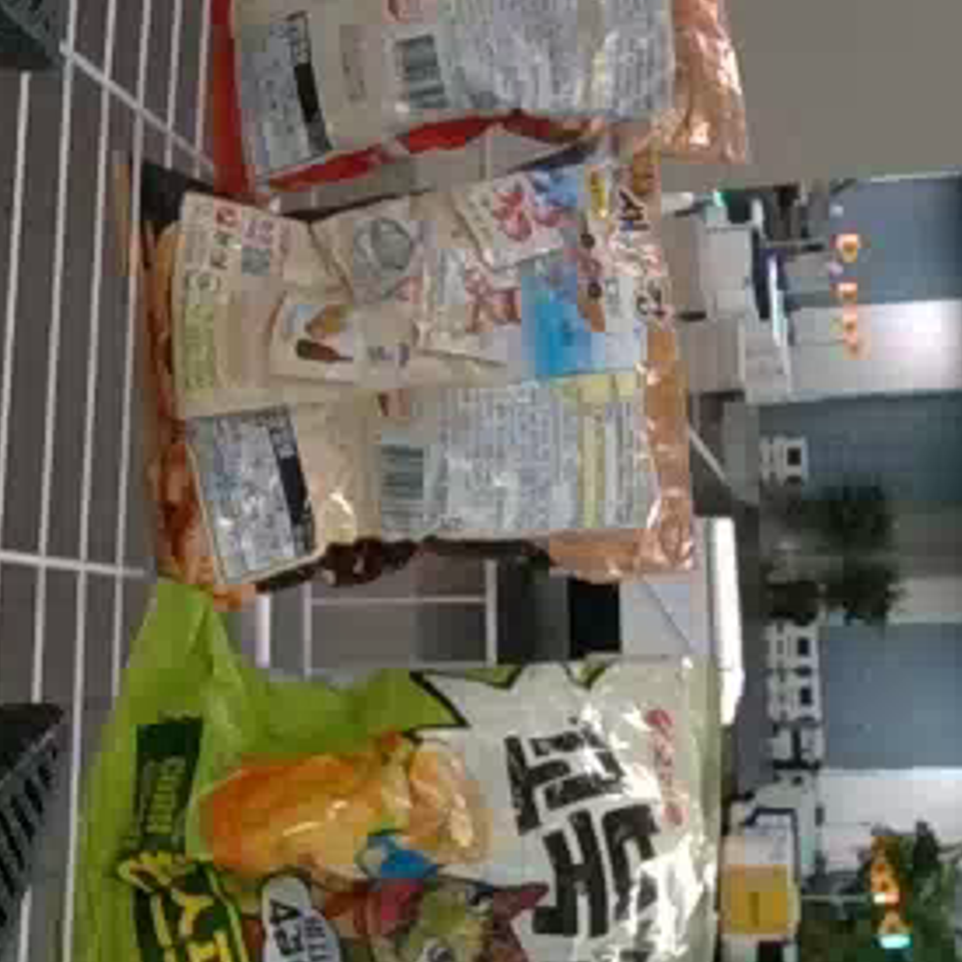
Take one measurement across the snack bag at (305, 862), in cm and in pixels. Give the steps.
Physical size ≈ 21.7 cm
Opposite edges: (82, 851), (711, 882)
Apparent size = √((711 − 82)² + (882 − 851)²) = 630 px
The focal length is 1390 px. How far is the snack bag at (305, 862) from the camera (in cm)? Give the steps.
Distance = focal length × physical size / apparent size = 1390 × 21.7 / 630 = 47.9 cm
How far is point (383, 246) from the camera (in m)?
0.490
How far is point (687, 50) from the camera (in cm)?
53.2
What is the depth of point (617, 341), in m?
0.507
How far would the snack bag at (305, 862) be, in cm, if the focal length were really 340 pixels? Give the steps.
Distance = focal length × physical size / apparent size = 340 × 21.7 / 630 = 11.7 cm
